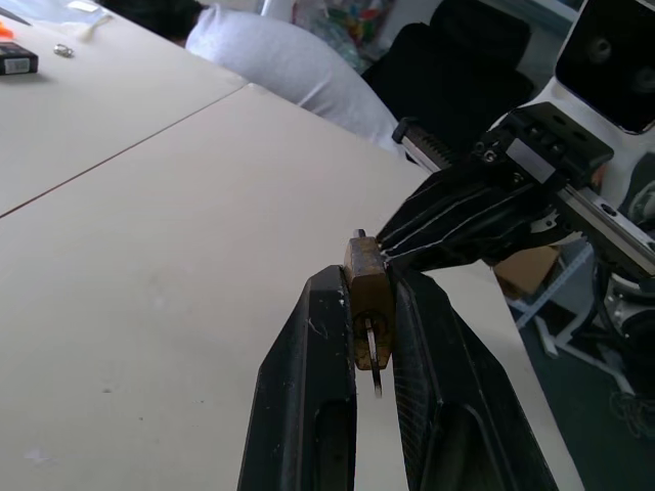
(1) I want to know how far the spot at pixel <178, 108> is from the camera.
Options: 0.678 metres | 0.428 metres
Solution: 0.428 metres
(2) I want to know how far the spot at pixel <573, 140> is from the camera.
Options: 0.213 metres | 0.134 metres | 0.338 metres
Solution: 0.134 metres
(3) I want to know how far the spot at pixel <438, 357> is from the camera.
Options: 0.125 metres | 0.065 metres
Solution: 0.065 metres
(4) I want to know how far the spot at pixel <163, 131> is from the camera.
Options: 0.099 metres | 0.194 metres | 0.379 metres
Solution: 0.379 metres
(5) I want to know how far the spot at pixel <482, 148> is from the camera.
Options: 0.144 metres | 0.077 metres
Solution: 0.144 metres
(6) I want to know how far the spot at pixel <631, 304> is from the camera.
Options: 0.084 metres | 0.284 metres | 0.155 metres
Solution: 0.284 metres
